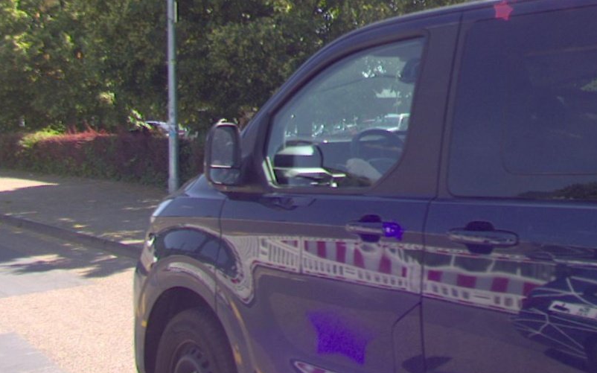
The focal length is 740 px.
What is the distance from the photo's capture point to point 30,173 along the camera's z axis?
70.6 feet

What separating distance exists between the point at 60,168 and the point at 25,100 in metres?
6.25

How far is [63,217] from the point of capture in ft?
41.3

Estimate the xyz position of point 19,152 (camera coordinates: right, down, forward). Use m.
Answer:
(-7.25, -0.96, 21.69)

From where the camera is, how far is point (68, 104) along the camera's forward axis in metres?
23.1

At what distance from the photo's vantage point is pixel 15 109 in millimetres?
24889

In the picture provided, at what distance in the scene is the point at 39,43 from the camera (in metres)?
22.9

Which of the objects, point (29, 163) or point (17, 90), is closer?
point (29, 163)

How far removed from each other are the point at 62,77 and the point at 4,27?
6.57ft

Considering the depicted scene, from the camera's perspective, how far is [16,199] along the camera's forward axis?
613 inches

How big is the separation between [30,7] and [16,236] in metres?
13.6

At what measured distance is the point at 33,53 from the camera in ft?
73.0

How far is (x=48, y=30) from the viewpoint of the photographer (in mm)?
23855

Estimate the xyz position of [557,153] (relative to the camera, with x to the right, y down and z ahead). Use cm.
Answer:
(83, -10, 228)

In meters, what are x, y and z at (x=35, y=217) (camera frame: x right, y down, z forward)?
(-4.01, 0.41, 12.76)

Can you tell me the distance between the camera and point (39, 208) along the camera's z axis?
14027mm

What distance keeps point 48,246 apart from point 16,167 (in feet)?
42.9

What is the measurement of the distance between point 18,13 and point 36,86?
2.11 metres

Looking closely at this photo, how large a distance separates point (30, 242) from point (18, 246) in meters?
0.16
